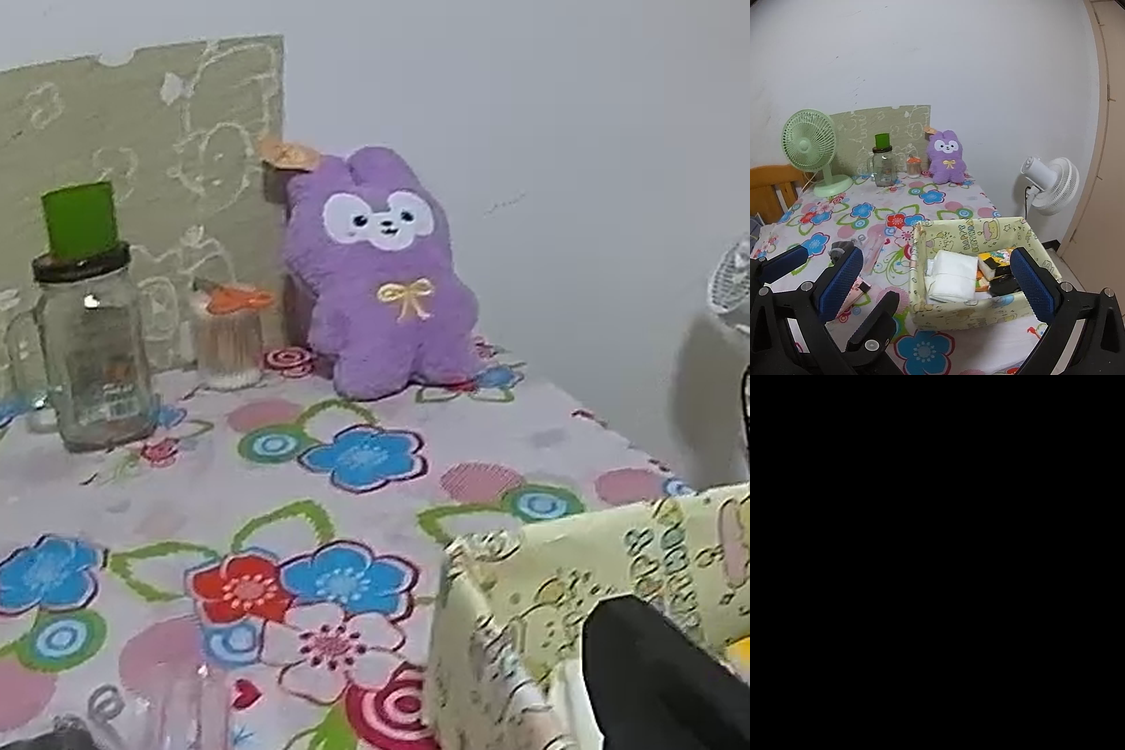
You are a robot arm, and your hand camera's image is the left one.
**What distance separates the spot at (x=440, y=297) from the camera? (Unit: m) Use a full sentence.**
The image puts the spot at (x=440, y=297) at a depth of 0.654 meters.

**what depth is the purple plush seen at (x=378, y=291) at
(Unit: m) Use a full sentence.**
The scene depth at the purple plush seen at (x=378, y=291) is 0.638 meters.

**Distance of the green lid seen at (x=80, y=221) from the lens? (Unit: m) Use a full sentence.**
The green lid seen at (x=80, y=221) lies at roughly 0.546 meters from the camera.

